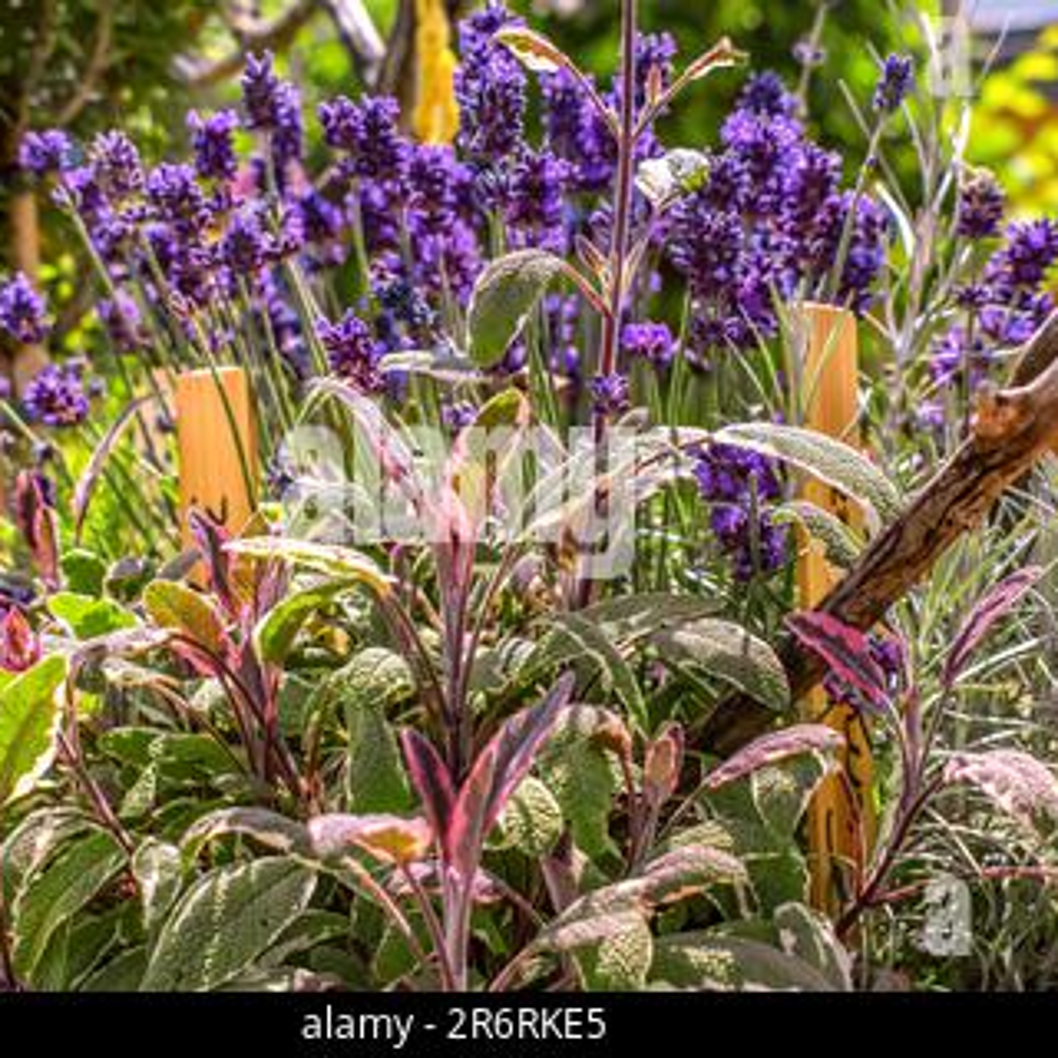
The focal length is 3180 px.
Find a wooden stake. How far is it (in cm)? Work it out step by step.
Position in the image: (818, 576)
Edges: (824, 305), (831, 907)
Apparent span = sqrt((831 - 824)**2 + (907 - 305)**2) = 602 px
Actual span ~ 21.0 cm
Distance from the camera = focal length * actual span / apparent span = 3180 * 21.0 / 602 = 110.9 cm
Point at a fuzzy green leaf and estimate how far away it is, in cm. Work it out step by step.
Position in the image: (821, 464)
Edges: (725, 428), (904, 500)
Apparent span = sqrt((904 - 725)**2 + (500 - 428)**2) = 193 px
Actual span ~ 6.2 cm
Distance from the camera = focal length * actual span / apparent span = 3180 * 6.2 / 193 = 102.2 cm
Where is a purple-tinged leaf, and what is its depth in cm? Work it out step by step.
Position in the image: (500, 775)
Edges: (451, 861), (567, 672)
Apparent span = sqrt((567 - 451)**2 + (861 - 672)**2) = 222 px
Actual span ~ 6.5 cm
Distance from the camera = focal length * actual span / apparent span = 3180 * 6.5 / 222 = 93.1 cm
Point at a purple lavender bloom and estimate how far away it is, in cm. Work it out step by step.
Position in the image: (742, 507)
Edges: (722, 444), (762, 570)
Apparent span = sqrt((762 - 722)**2 + (570 - 444)**2) = 132 px
Actual span ~ 4.7 cm
Distance from the camera = focal length * actual span / apparent span = 3180 * 4.7 / 132 = 113.2 cm
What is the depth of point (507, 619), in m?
1.166
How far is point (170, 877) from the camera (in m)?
1.007
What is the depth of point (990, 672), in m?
1.155
